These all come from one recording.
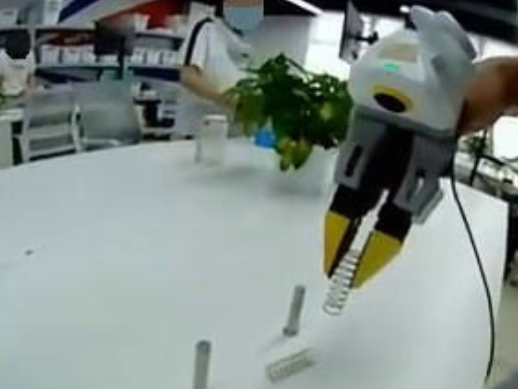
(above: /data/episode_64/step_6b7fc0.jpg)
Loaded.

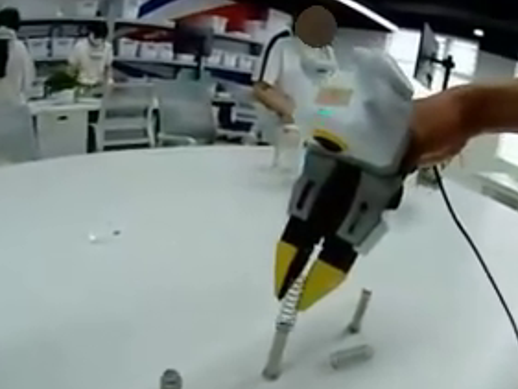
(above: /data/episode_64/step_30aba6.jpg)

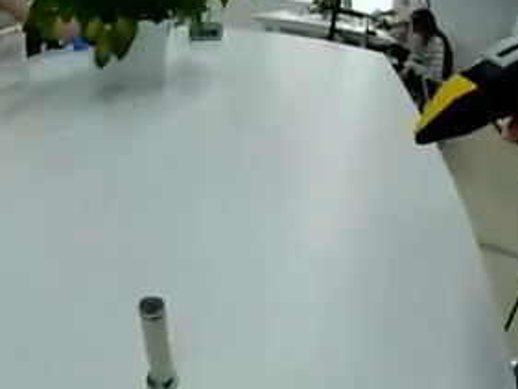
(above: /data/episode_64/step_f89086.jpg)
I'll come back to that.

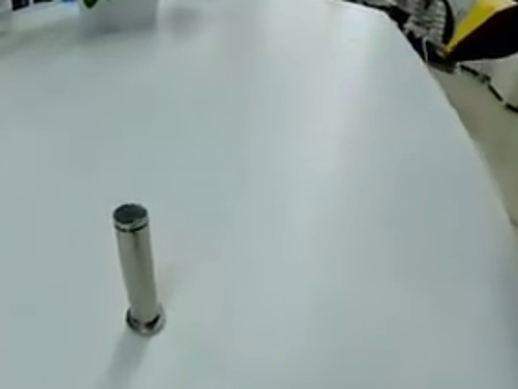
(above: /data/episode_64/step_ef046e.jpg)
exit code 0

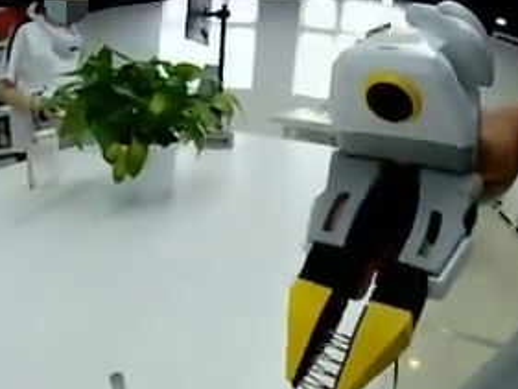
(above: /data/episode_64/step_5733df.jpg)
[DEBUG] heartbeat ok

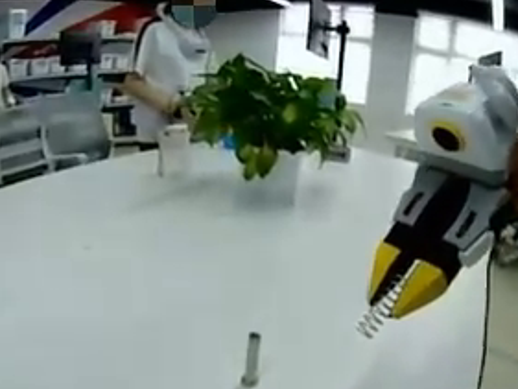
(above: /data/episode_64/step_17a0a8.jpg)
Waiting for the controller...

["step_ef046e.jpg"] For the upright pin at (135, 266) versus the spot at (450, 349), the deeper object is the spot at (450, 349).
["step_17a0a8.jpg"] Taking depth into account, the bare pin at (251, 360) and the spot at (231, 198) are 0.60 meters apart.
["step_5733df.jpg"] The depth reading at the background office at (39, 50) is 1.26 meters.
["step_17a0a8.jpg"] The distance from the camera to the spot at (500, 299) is 2.23 meters.
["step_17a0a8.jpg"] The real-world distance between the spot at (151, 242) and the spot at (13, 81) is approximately 5.35 meters.
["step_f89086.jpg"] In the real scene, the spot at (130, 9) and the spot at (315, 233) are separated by 0.49 meters, point to point.
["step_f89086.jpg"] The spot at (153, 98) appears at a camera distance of 0.61 meters.
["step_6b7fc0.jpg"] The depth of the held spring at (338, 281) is 0.28 meters.
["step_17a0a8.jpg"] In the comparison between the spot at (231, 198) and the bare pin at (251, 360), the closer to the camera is the bare pin at (251, 360).
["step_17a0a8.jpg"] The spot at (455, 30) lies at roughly 4.79 meters from the camera.
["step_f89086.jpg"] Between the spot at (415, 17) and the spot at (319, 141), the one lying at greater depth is the spot at (415, 17).
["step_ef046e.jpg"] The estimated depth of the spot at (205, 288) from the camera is 0.17 meters.
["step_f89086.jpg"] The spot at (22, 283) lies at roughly 0.23 meters from the camera.
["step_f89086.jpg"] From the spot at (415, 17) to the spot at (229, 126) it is 2.72 meters.
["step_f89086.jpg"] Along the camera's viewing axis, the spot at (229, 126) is 0.51 meters out.
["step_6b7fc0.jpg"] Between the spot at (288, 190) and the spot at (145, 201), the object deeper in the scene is the spot at (288, 190).
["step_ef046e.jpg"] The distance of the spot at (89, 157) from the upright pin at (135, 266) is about 0.15 meters.
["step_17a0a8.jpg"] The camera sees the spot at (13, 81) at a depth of 4.56 meters.
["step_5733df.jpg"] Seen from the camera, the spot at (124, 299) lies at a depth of 0.45 meters.
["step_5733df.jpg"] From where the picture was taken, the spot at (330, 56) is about 5.34 meters away.
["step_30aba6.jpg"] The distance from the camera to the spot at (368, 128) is 0.25 meters.
